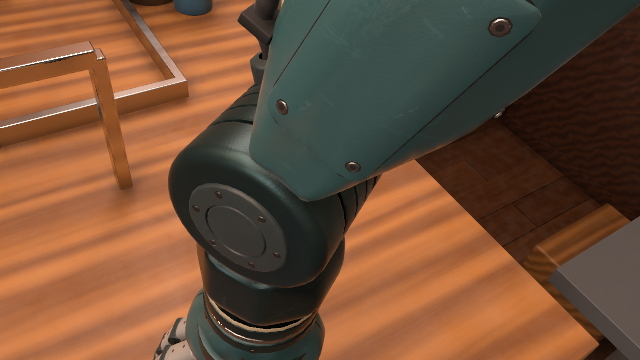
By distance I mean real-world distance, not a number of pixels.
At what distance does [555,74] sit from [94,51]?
6.257 feet

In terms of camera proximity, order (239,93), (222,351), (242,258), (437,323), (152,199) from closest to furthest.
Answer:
(242,258) → (222,351) → (437,323) → (152,199) → (239,93)

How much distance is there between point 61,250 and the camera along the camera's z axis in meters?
0.57

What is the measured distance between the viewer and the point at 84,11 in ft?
2.97

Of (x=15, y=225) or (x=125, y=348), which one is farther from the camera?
(x=15, y=225)

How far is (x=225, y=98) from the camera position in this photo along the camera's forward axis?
787 millimetres

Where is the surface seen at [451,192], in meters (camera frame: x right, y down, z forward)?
(0.502, 0.048, 1.990)

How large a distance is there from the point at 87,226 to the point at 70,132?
0.554 ft

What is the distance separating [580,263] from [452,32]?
100.1 centimetres

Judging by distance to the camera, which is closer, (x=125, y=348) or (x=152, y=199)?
(x=125, y=348)

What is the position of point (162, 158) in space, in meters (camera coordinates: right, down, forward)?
(-0.208, -0.028, 0.687)

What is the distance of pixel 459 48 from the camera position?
10.1 centimetres

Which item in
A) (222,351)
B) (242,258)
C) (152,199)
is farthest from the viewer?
(152,199)

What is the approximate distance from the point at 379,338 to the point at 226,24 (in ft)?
2.07

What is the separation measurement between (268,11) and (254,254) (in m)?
0.08

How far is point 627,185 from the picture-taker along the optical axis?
1.91 m

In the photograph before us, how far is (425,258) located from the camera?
2.047ft

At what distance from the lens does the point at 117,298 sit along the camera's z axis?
1.780 feet

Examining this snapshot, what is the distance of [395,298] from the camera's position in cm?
58.1

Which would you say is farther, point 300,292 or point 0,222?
point 0,222

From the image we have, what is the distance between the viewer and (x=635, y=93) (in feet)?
5.83

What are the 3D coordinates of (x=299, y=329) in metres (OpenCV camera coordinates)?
(-0.010, 0.070, 0.245)

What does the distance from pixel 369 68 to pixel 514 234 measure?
1.91 m
